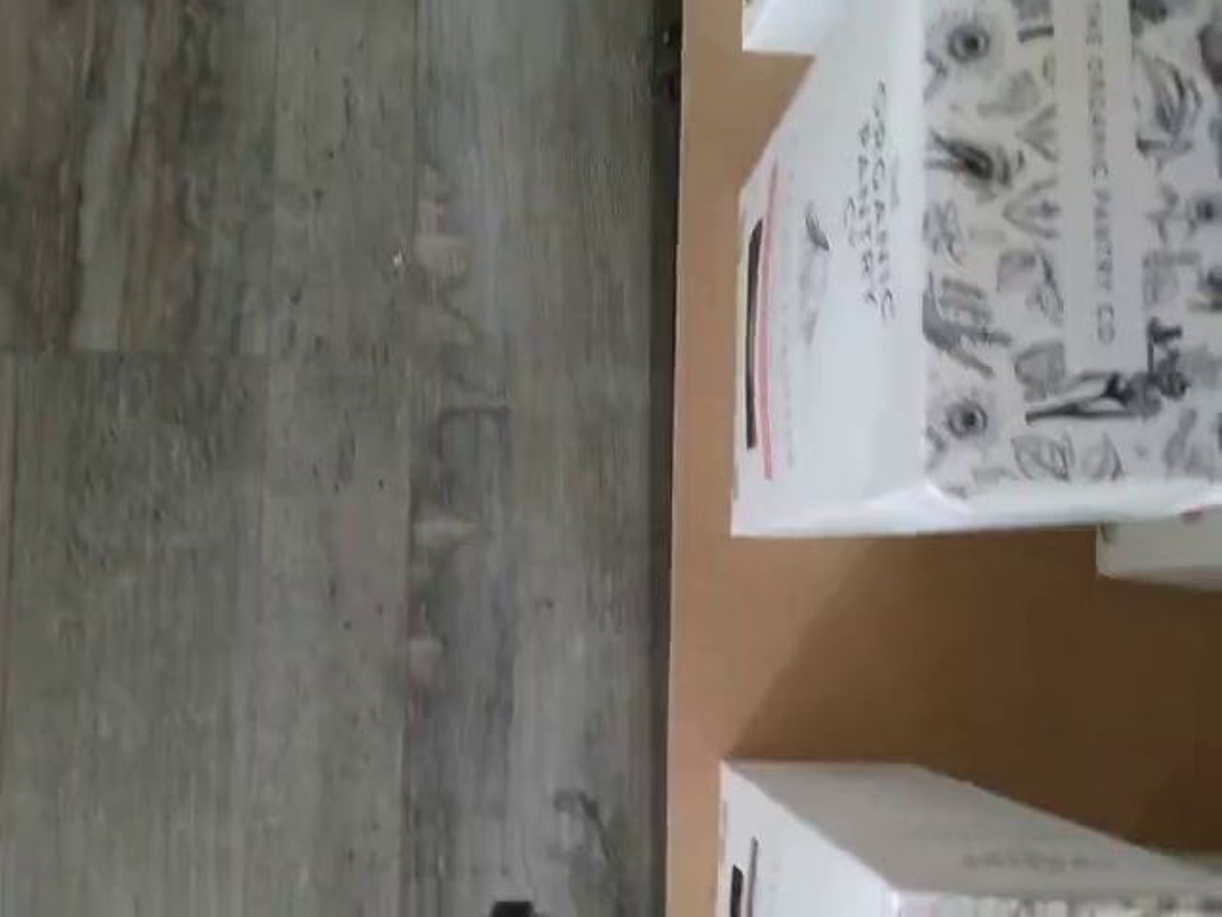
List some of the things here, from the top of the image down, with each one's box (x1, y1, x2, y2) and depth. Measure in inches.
white printed box: [733, 0, 1222, 535], 8.2 in
white printed box: [1098, 512, 1222, 590], 13.3 in
white printed box: [716, 764, 1222, 917], 10.4 in

